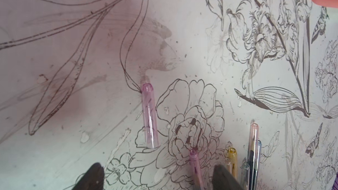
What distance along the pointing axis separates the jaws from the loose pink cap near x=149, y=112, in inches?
2.2 inches

